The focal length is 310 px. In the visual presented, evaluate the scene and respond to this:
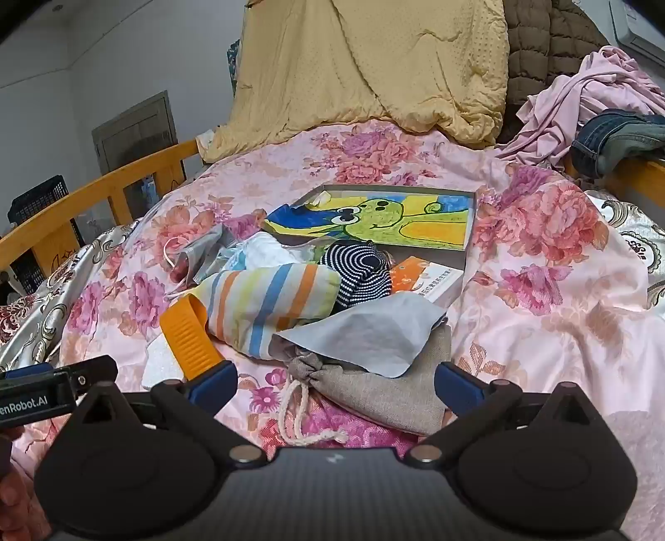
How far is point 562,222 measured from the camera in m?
0.34

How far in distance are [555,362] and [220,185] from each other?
0.74 meters

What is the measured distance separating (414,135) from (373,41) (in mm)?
513

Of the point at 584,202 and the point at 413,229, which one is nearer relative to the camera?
the point at 584,202

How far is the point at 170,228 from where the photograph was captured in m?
0.53

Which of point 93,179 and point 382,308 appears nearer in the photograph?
point 382,308

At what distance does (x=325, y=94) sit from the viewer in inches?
37.85

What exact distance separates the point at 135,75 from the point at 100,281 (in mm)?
1896

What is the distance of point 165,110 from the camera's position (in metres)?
1.46

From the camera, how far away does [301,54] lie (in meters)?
0.96

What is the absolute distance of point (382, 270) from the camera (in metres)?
0.34

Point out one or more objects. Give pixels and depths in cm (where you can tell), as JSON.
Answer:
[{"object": "navy striped sock", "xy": [362, 270], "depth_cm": 32.7}, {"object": "grey drawstring pouch", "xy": [374, 391], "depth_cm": 23.9}, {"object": "orange ribbed band", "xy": [189, 337]}, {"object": "grey-blue cloth", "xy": [366, 333], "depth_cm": 25.5}, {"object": "green cartoon drawing", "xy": [382, 216], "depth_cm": 58.3}]

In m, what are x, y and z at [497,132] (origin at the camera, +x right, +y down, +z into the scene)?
(0.495, -0.483, 0.769)

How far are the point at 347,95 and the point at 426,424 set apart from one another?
1067mm

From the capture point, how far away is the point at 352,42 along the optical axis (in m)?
0.93

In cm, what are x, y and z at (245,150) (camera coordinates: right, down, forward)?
(-31.7, -48.3, 96.4)

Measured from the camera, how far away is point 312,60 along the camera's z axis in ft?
3.15

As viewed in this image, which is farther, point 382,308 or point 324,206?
point 324,206
